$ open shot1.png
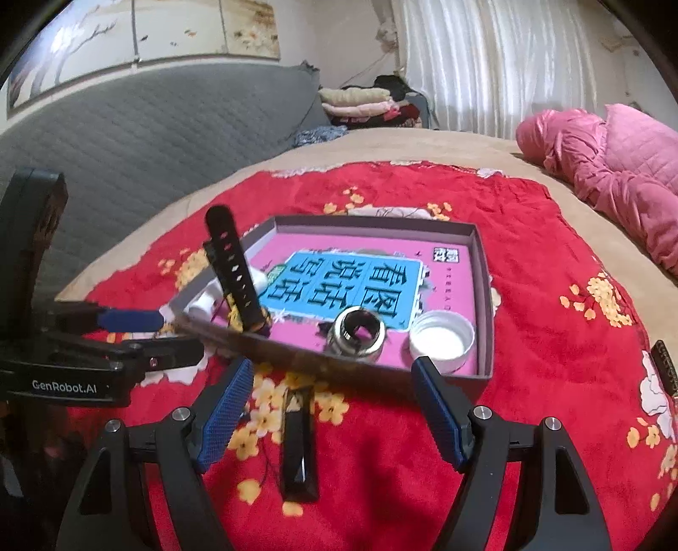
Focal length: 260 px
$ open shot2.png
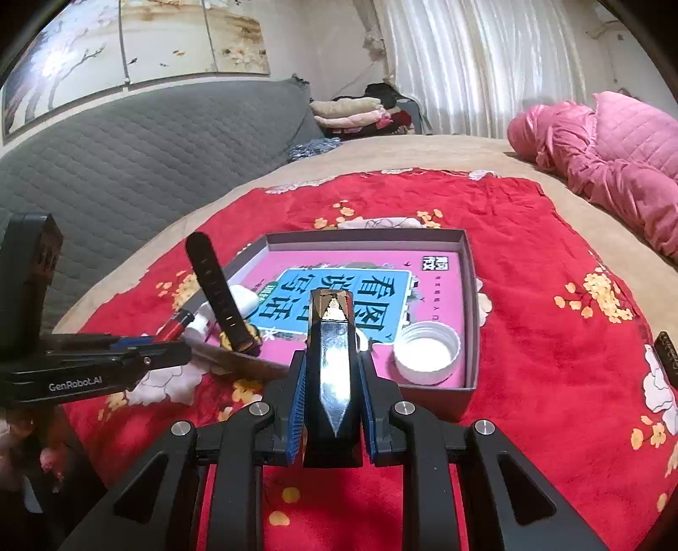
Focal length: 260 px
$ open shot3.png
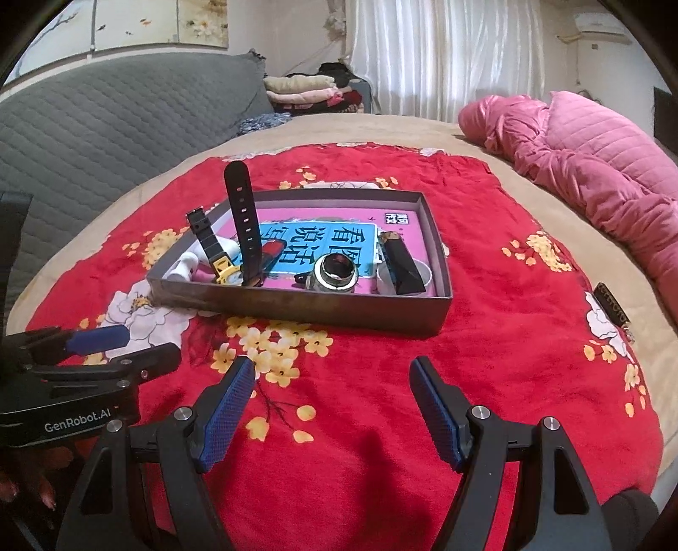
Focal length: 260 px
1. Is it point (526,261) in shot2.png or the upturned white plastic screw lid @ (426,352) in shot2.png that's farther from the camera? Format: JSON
{"result": "point (526,261) in shot2.png"}
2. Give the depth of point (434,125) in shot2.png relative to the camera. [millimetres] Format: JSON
{"result_mm": 2155}
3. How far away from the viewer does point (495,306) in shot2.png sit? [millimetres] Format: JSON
{"result_mm": 222}
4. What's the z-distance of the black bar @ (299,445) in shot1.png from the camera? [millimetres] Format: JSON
{"result_mm": 140}
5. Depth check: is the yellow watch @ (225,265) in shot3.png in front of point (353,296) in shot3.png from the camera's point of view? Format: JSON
{"result": false}
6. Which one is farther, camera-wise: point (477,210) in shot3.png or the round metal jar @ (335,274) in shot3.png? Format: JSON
{"result": "point (477,210) in shot3.png"}
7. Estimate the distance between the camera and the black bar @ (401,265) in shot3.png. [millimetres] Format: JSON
{"result_mm": 200}
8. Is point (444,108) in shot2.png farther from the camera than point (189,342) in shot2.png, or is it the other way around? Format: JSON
{"result": "point (444,108) in shot2.png"}
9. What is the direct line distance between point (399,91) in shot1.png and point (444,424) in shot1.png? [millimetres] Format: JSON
{"result_mm": 2676}
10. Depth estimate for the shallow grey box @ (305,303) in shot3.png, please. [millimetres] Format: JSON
{"result_mm": 206}
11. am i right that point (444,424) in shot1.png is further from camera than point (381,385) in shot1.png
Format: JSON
{"result": false}
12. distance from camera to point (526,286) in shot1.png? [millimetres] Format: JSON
{"result_mm": 232}
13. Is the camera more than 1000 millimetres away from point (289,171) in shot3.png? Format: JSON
{"result": false}
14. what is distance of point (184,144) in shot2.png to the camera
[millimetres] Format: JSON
{"result_mm": 768}
